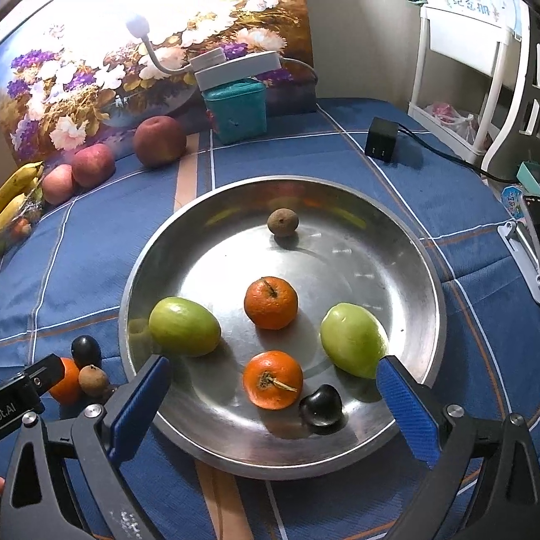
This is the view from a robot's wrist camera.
### Looking at the teal box near (236, 106) and the small brown fruit near (283, 222), which would measure shorter in length if you took a ruler to it?
The small brown fruit

### Relative to the steel bowl near (350, 252), is the teal box near (236, 106) on the left or the right in the image?
Left

### In screen terms, is the teal box near (236, 106) up or down from the small brown fruit near (283, 222)?
Up

### Does the teal box near (236, 106) need to move down or up in the image so that it reaches the steel bowl near (350, 252)?
Down

